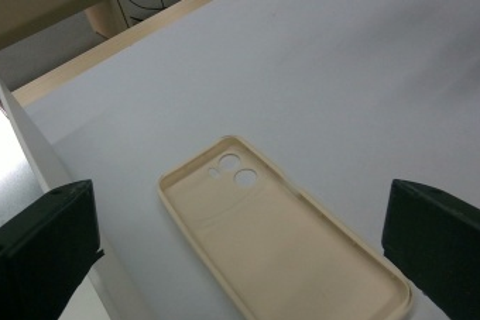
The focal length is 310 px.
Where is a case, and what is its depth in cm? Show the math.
Pixel: (284, 247)
Opposite edges: (236, 304), (317, 206)
Size in pixels = √((317 - 236)² + (304 - 206)²) = 127 px
Real size ≈ 8.1 cm
Distance = focal length × real size / size in pixels = 310 × 8.1 / 127 = 19.8 cm
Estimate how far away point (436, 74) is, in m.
0.272
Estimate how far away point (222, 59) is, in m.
0.347
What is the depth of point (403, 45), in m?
0.306
